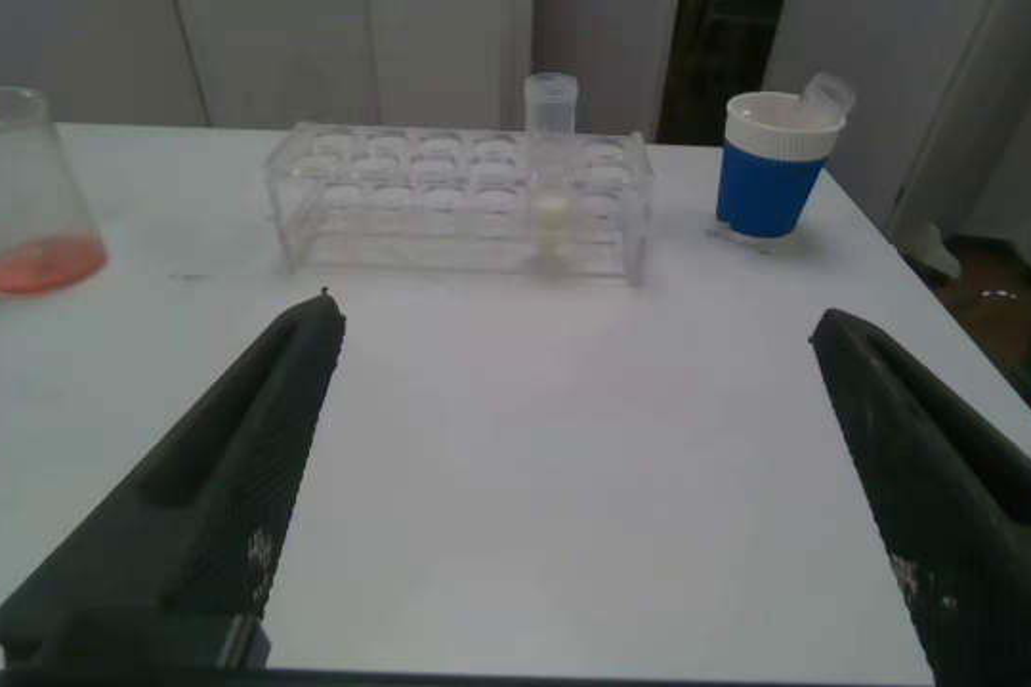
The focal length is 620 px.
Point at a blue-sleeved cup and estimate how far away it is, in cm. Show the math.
Position in the image: (783, 134)
Edges: (772, 242), (788, 94)
Size in the image = √((788 - 772)² + (242 - 94)²) = 149 px
Physical size ≈ 10.4 cm
Depth = focal length · physical size / size in the image = 620 · 10.4 / 149 = 43.3 cm
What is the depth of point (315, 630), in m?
0.233
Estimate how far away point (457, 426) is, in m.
0.313
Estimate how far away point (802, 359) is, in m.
0.360
